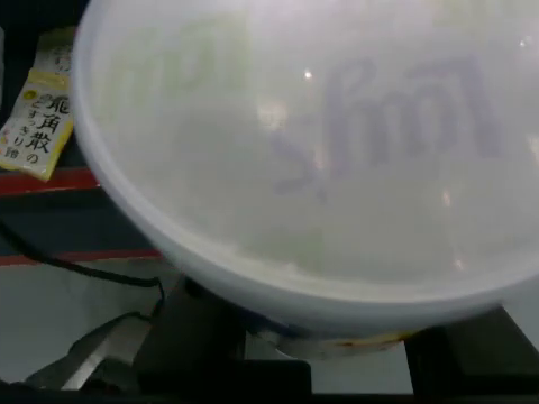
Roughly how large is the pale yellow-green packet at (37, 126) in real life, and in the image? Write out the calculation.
Physical size ≈ 18.4 cm
Edges: (17, 169), (62, 75)
Apparent size = √((62 - 17)² + (169 - 75)²) = 104 px
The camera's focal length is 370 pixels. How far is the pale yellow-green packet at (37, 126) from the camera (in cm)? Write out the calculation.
Depth = focal length × physical size / apparent size = 370 × 18.4 / 104 = 65.5 cm
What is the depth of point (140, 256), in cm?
102.0
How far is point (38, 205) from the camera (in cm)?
104.4
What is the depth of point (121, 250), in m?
0.993
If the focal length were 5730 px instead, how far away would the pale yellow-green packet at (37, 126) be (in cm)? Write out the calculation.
Depth = focal length × physical size / apparent size = 5730 × 18.4 / 104 = 1013.8 cm
